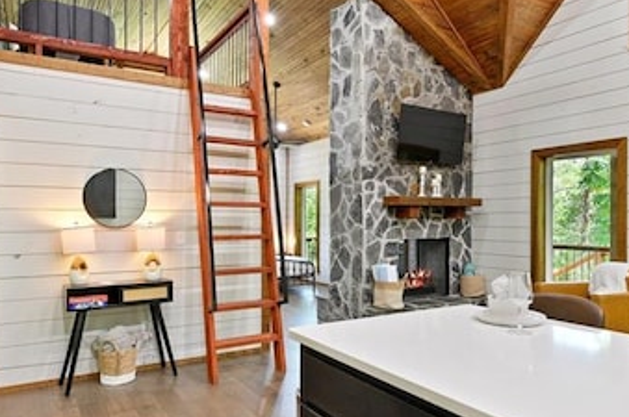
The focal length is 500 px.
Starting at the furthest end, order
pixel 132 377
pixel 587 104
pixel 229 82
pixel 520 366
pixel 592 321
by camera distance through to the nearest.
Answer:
1. pixel 229 82
2. pixel 587 104
3. pixel 132 377
4. pixel 592 321
5. pixel 520 366

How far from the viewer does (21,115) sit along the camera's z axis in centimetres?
392

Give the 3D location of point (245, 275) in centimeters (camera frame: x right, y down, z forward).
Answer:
(-66, 65, 484)

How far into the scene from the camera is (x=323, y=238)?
407 inches

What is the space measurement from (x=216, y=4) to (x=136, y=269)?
4.01 meters

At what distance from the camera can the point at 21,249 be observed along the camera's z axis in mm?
3863

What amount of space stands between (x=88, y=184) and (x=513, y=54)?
173 inches

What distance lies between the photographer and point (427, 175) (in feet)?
18.7

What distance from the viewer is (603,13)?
4705 mm

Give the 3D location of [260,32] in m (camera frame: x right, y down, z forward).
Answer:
(-0.50, -1.63, 4.74)

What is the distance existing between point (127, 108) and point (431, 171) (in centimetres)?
330

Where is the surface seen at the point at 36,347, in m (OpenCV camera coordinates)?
(-2.17, 1.09, 3.88)

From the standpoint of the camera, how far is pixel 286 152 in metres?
11.3

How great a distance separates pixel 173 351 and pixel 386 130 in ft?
10.3

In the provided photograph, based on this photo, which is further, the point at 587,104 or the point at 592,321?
the point at 587,104

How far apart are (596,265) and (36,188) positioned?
5.01 metres

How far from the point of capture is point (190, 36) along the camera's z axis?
473 centimetres

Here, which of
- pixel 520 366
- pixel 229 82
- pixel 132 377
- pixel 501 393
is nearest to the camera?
pixel 501 393

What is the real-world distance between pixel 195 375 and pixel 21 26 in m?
3.43

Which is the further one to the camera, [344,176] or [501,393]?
[344,176]

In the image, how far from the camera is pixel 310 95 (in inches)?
329

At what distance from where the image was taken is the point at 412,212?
553 centimetres

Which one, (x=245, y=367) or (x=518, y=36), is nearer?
(x=245, y=367)
